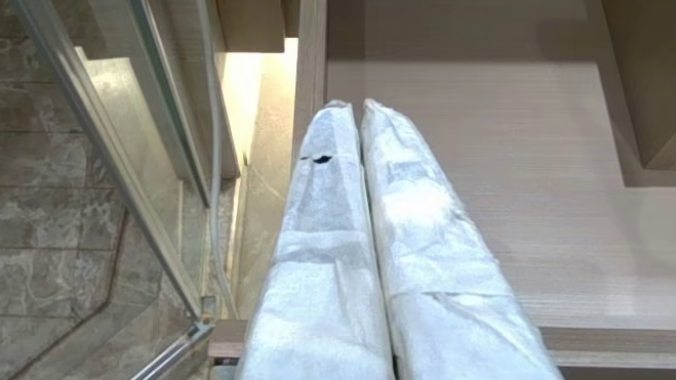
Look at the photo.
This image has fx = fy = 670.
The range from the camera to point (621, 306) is 0.47 m.
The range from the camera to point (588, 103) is 0.54 m.
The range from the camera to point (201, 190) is 0.67 m.
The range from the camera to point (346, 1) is 0.58 m.
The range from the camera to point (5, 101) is 0.77 m.
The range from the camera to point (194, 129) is 0.61 m.
